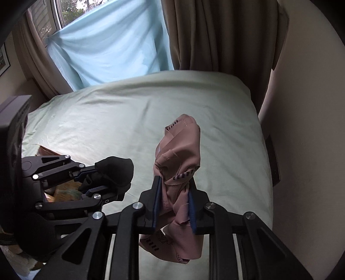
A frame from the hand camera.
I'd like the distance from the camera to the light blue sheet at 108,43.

63.3 cm.

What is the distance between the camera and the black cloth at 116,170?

14.5 cm.

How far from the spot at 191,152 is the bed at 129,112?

44.5 cm.

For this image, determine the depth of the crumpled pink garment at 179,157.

11.3 cm.

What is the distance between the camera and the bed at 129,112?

48.8 cm.

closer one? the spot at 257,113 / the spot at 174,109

The spot at 174,109.

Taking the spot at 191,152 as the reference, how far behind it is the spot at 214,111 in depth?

31.4 cm.

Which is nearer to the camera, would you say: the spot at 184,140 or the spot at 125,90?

The spot at 184,140.

